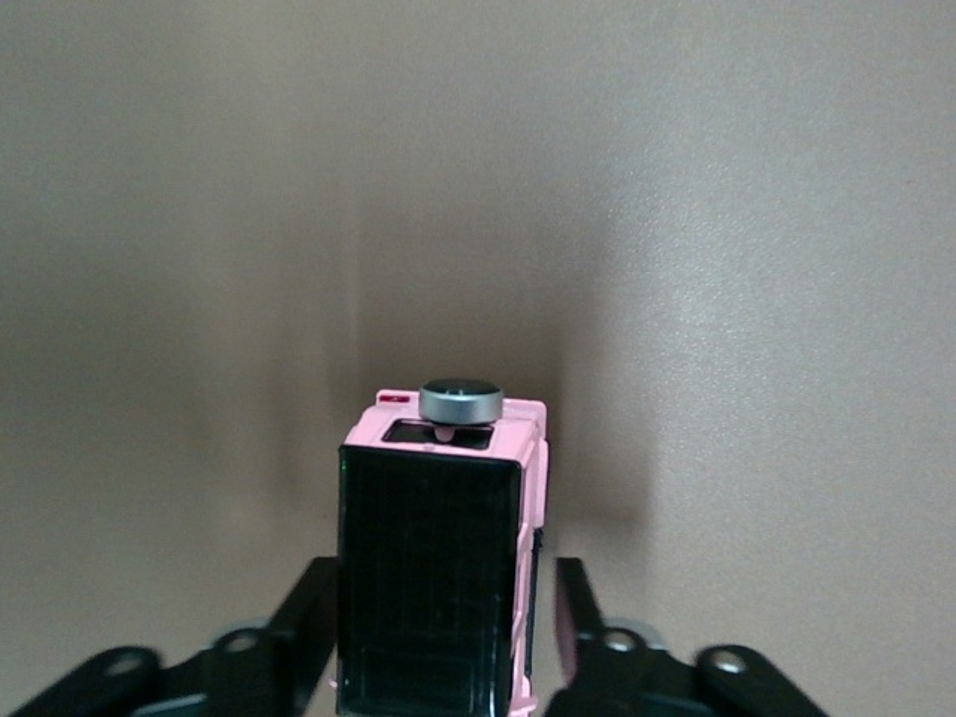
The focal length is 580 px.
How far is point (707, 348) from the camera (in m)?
0.16
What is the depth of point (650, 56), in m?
0.16
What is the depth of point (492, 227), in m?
0.17
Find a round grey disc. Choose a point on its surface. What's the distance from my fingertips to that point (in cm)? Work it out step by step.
Where the fingertips would meet: pixel (446, 583), depth: about 16.4 cm
Round grey disc: pixel (459, 399), depth: about 13.6 cm
Forward = object depth - fingertip depth = 13.6 - 16.4 = -2.8 cm
Right of the fingertips: about 0.5 cm
Down from the fingertips: about -5.4 cm
Total distance = sqrt(forward^2 + right^2 + down^2) = sqrt((-2.8)^2 + 0.5^2 + (-5.4)^2) = 6.1 cm
